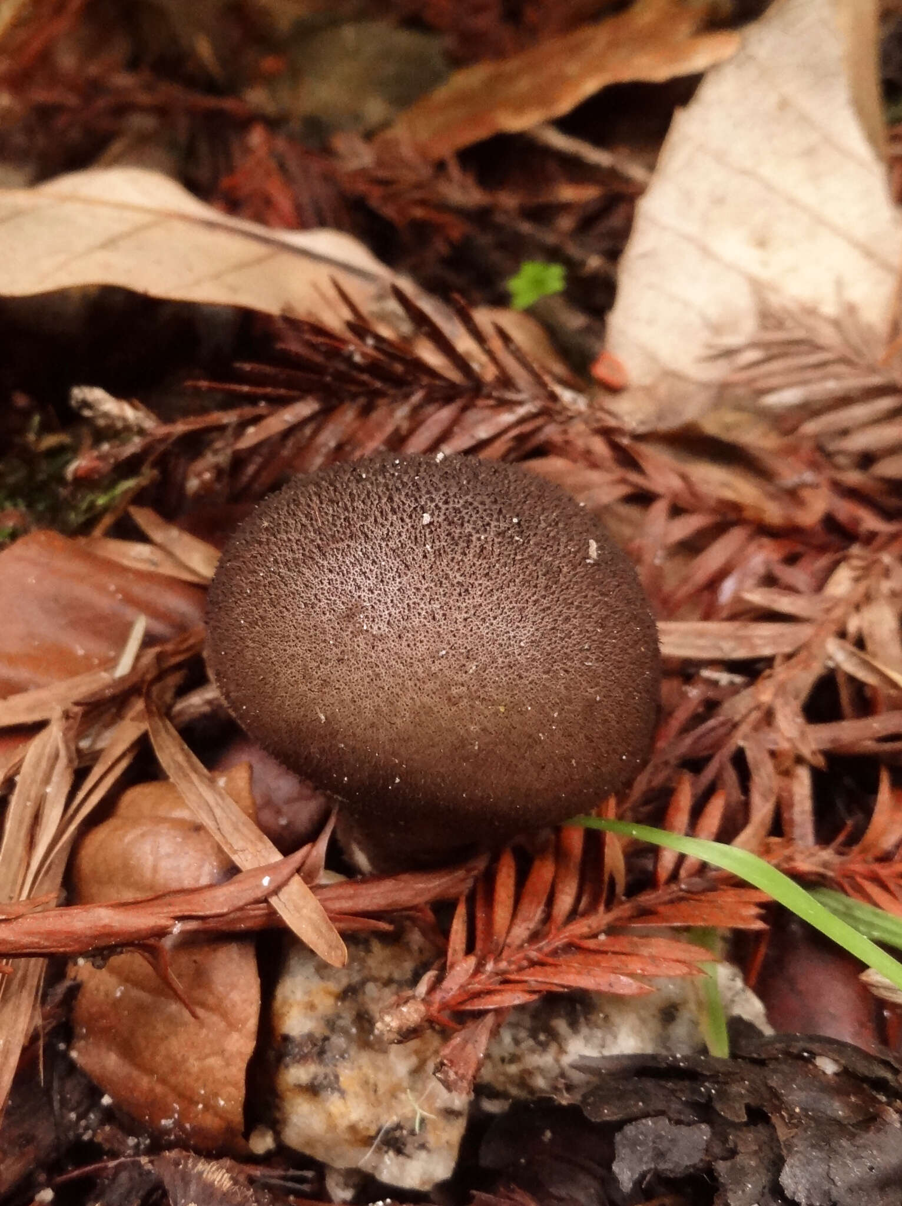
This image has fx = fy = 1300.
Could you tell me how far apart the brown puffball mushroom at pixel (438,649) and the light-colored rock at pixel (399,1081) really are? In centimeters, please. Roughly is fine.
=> I'd say 4cm.
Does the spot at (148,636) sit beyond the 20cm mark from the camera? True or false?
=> false
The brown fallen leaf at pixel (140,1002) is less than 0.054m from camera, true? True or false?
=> false
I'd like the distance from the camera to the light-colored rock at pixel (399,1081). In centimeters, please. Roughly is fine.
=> Close to 11cm.
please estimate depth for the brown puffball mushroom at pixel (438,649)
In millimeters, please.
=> Approximately 98mm.
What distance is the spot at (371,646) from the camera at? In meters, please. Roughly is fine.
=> 0.10m.
